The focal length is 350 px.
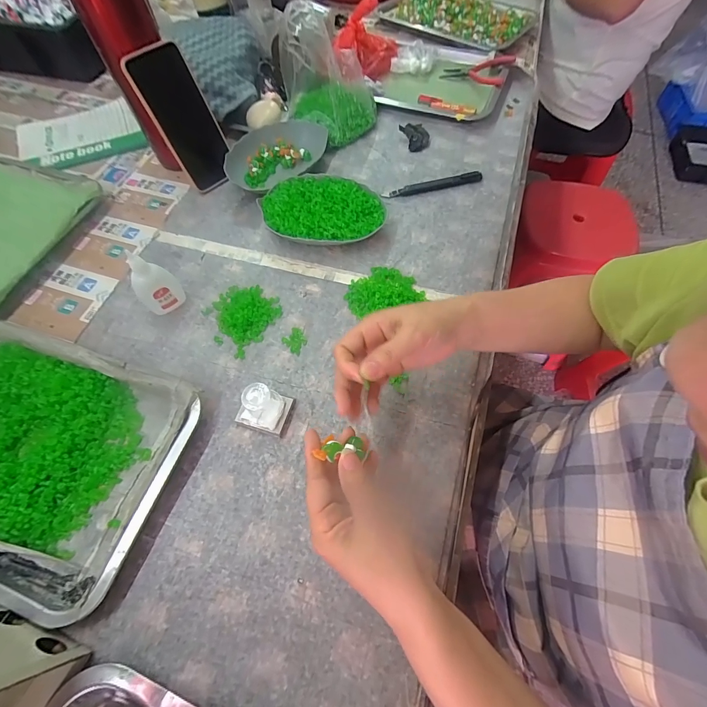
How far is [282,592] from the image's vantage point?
0.975ft

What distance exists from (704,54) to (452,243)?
194.7 cm

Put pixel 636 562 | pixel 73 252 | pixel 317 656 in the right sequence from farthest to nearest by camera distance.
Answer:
pixel 73 252 → pixel 317 656 → pixel 636 562

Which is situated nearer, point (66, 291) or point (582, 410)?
point (582, 410)

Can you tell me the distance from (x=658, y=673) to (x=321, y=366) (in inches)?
12.69

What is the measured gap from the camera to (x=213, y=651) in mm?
282

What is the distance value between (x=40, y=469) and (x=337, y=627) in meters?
0.305

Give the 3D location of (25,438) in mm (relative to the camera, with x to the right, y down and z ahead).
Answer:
(-332, 86, 359)

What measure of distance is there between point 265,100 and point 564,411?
647 millimetres

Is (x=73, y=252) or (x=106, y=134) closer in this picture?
(x=73, y=252)

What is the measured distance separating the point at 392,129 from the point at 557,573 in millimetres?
625

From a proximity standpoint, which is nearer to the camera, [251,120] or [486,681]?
[486,681]

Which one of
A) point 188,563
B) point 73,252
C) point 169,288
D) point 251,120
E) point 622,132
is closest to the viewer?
point 188,563

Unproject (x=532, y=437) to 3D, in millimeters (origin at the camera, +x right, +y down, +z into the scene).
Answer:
(212, 99, 415)

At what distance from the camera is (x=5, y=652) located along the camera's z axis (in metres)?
0.257

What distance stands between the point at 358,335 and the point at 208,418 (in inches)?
7.60

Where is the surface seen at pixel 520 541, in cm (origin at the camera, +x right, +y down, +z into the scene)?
(16.2, 18.2, 33.9)

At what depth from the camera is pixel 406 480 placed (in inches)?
13.18

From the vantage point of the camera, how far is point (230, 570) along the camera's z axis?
307 millimetres

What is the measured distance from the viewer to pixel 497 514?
37.8 centimetres

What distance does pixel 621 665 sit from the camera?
193mm

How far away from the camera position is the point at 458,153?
54.2cm

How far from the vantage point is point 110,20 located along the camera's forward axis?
40.1 centimetres
